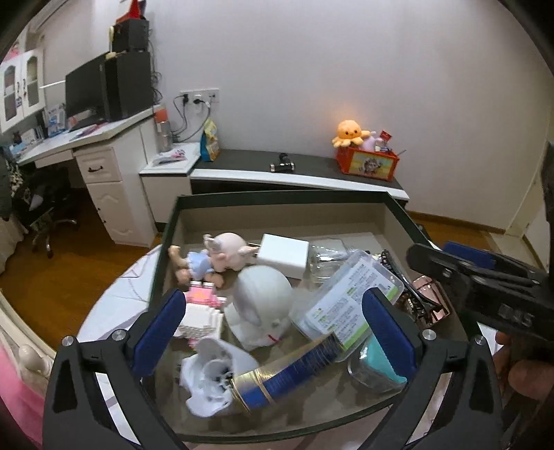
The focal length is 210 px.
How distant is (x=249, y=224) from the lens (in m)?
0.259

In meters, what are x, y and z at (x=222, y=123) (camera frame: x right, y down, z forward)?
(-0.297, -0.628, 1.153)

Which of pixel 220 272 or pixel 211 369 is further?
pixel 220 272

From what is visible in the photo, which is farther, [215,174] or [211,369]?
[215,174]

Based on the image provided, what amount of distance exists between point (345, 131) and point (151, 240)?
4.234 feet

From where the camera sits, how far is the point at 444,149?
43.59 inches

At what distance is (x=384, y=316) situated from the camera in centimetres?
8.0

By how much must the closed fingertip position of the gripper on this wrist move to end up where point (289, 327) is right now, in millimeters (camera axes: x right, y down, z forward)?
(16, 56, 49)

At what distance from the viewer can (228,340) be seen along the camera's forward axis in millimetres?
163

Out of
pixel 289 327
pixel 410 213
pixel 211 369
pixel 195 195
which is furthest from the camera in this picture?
pixel 410 213

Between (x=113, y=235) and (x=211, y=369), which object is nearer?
(x=211, y=369)

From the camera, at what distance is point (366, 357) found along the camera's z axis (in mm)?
126

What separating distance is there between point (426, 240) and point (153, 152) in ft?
4.316

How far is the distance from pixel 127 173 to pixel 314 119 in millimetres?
1063

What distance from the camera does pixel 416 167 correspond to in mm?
1245

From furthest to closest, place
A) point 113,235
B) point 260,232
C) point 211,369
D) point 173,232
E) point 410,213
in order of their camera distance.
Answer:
point 410,213 > point 113,235 > point 260,232 > point 173,232 > point 211,369

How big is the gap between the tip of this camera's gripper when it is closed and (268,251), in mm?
87

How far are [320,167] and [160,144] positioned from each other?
0.954m

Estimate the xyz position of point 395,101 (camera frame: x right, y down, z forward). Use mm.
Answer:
(752, -768, 975)

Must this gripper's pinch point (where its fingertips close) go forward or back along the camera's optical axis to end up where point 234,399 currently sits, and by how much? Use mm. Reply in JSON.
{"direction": "back", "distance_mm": 38}

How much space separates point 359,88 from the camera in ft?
3.161

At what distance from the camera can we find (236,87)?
3.305 ft

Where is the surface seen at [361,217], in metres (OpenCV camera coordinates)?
(0.124, -0.015, 0.279)

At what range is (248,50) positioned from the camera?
0.856 metres

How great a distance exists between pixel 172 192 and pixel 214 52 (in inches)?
33.00

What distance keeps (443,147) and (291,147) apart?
3.742 feet

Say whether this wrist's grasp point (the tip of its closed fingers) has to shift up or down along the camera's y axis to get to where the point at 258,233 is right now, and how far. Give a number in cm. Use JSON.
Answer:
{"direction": "up", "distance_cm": 2.8}
